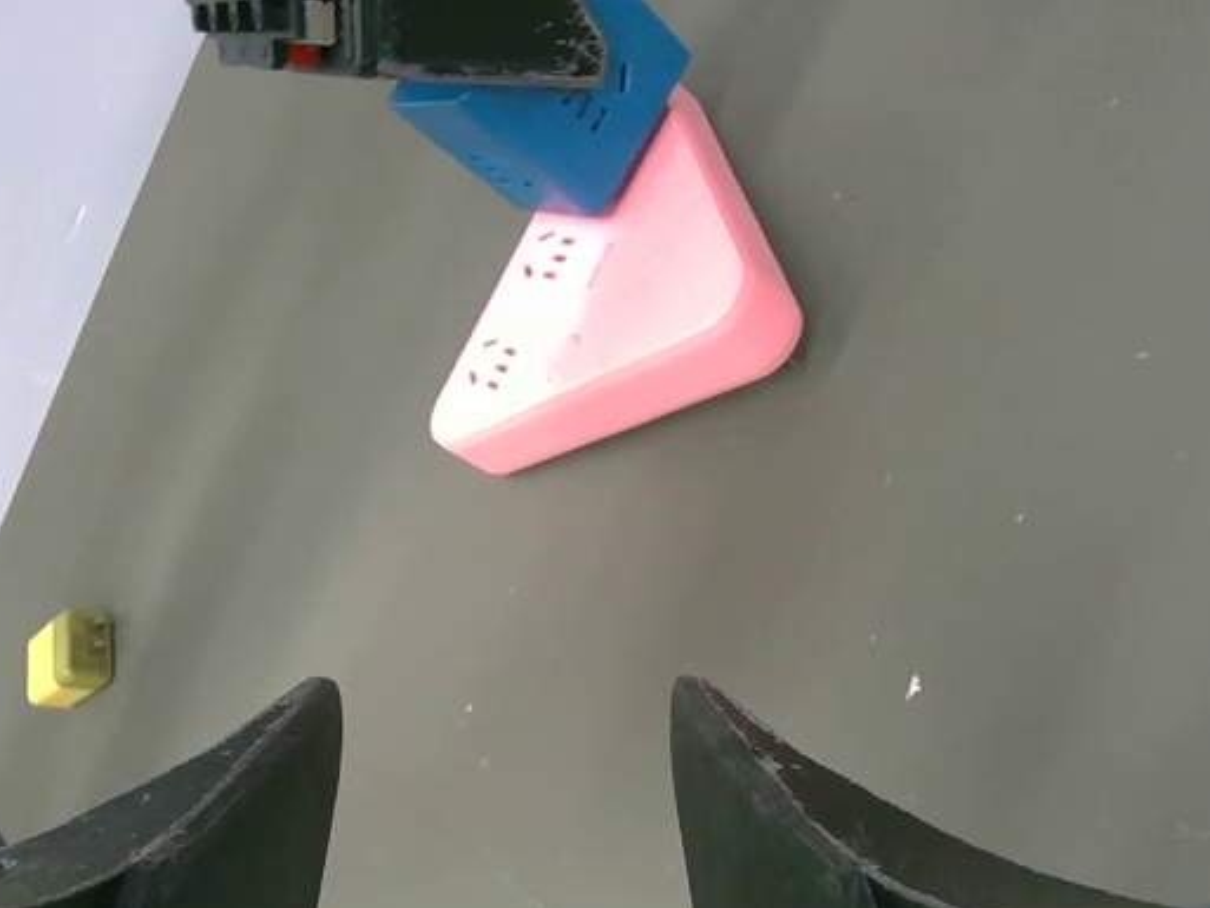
Judged by actual dimensions rather than image size, the smaller of the yellow charger block located at (x=69, y=659) and the pink socket strip located at (x=656, y=305) is the yellow charger block.
The pink socket strip located at (x=656, y=305) is placed, relative to the yellow charger block located at (x=69, y=659), to the right in this shot.
toward the yellow charger block located at (x=69, y=659), the camera-relative depth direction for the pink socket strip located at (x=656, y=305): farther
The yellow charger block located at (x=69, y=659), when compared with the blue cube located at (x=557, y=149) in the photo, sits on the left.
With the yellow charger block located at (x=69, y=659) as reference, camera depth of the blue cube located at (x=557, y=149): closer.
Vertical direction of the blue cube located at (x=557, y=149) from the yellow charger block located at (x=69, y=659) in the frame: up
